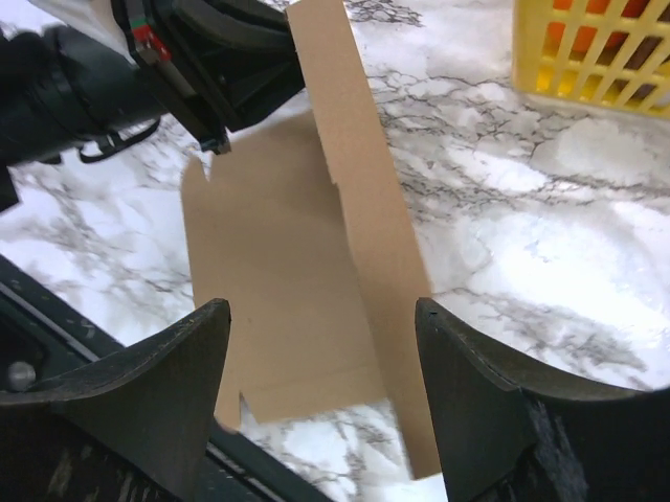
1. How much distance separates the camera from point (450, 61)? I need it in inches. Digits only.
12.9
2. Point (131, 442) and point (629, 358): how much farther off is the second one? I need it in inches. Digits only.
8.0
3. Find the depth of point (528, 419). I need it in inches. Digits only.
2.4
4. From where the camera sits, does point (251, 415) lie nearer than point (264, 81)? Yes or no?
No.
